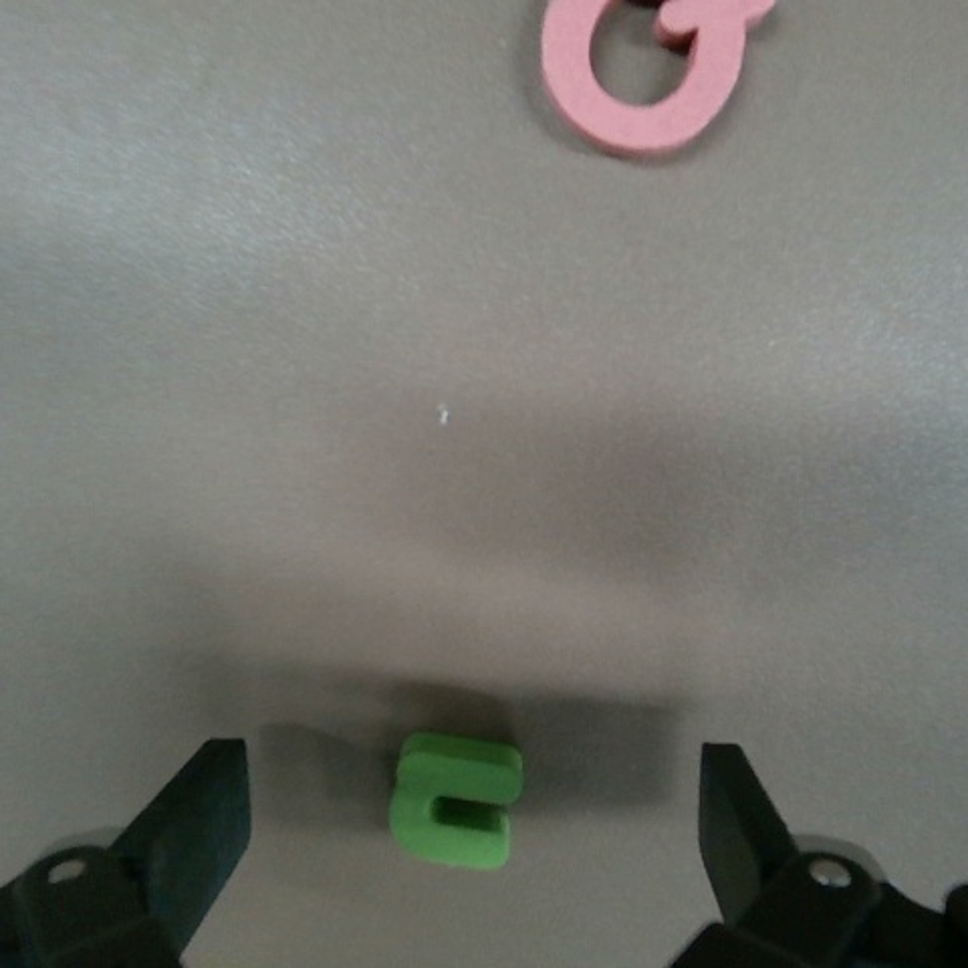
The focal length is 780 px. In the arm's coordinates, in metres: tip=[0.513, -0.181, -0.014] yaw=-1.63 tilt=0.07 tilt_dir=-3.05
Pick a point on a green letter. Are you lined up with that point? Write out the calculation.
Green letter: pixel (458, 797)
Spot straight below the gripper: (473, 787)
Offset right in the image ≈ -0.002 m
Offset up in the image ≈ 0.006 m
Image right, in the arm's axes = (cos(yaw), sin(yaw)) = (cos(-1.63), sin(-1.63)) = (-0.059, -0.998)
Image up, in the arm's axes = (-sin(yaw), cos(yaw)) = (0.998, -0.059)
Move = offset right × image right + offset up × image up = -0.002 × (-0.059, -0.998) + 0.006 × (0.998, -0.059) = (0.006, 0.002) m
Goal = tip + move = (0.513, -0.181) + (0.006, 0.002) = (0.519, -0.179) m
Length of the move = √(0.006² + 0.002²) = 0.006 m
Lined up (within 0.02 m)? 0.006 < 0.02, so yes
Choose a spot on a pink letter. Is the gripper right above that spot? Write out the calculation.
Pink letter: pixel (648, 71)
Spot straight below the gripper: (473, 787)
Offset right in the image ≈ 0.035 m
Offset up in the image ≈ 0.137 m
Image right, in the arm's axes = (cos(yaw), sin(yaw)) = (cos(-1.63), sin(-1.63)) = (-0.059, -0.998)
Image up, in the arm's axes = (-sin(yaw), cos(yaw)) = (0.998, -0.059)
Move = offset right × image right + offset up × image up = 0.035 × (-0.059, -0.998) + 0.137 × (0.998, -0.059) = (0.135, -0.043) m
Goal = tip + move = (0.513, -0.181) + (0.135, -0.043) = (0.648, -0.224) m
Length of the move = √(0.135² + (-0.043)²) = 0.142 m
Lined up (within 0.02 m)? 0.142 ≥ 0.02, so no
